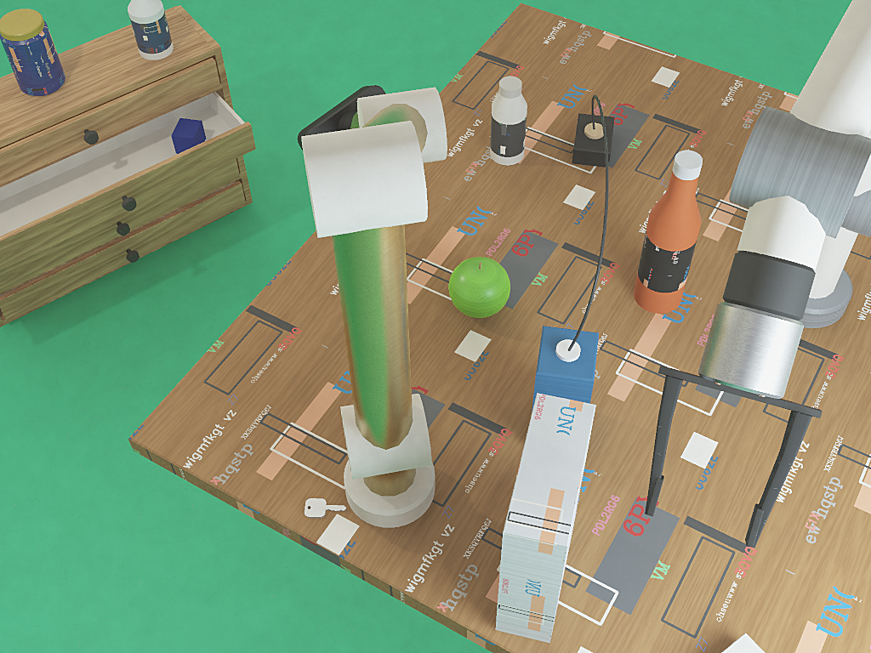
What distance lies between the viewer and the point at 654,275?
129.2 centimetres

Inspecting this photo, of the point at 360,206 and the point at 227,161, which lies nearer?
the point at 360,206

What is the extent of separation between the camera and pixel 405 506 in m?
1.141

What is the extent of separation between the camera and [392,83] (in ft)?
8.977

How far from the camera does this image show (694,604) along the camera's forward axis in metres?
1.105

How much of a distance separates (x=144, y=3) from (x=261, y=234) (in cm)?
58.0

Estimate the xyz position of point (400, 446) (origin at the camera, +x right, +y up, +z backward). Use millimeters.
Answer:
(-35, -120, -1073)

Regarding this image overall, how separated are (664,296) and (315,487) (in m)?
0.481

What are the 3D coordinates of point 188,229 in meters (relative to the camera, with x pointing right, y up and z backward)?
(-0.549, 0.214, -2.397)

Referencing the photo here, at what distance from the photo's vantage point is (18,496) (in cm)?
201.2

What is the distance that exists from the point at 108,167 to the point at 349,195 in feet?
5.057

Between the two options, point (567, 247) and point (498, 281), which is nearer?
point (498, 281)

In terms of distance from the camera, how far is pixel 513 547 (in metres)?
0.941

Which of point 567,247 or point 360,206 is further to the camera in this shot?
point 567,247

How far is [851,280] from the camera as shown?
133.1 cm

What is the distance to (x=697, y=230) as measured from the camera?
1242 mm

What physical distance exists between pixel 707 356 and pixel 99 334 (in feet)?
5.513
